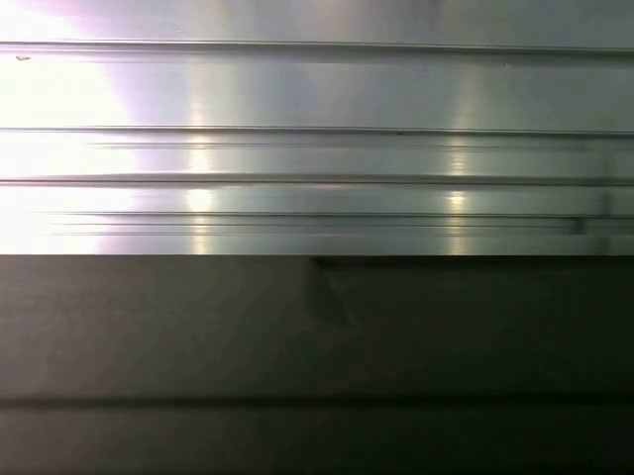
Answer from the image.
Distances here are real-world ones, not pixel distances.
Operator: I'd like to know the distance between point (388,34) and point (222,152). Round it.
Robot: 0.10 meters.
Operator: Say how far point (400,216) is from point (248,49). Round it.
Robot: 0.12 meters.
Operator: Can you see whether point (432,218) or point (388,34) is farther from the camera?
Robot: Point (432,218).
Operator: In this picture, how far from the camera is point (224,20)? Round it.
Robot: 0.18 meters.
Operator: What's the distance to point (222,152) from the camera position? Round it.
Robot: 0.20 meters.
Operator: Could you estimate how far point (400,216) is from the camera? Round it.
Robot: 0.22 meters.
